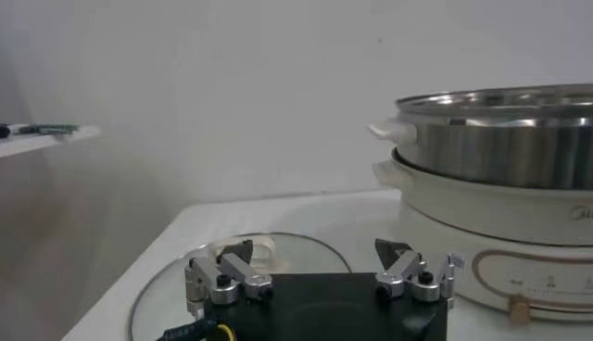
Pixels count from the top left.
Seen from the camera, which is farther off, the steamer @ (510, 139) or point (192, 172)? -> Point (192, 172)
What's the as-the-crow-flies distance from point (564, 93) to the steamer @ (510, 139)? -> 28.0 centimetres
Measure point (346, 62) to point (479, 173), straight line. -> 42.2 centimetres
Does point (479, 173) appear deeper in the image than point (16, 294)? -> Nope
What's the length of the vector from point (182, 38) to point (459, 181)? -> 58.5 centimetres
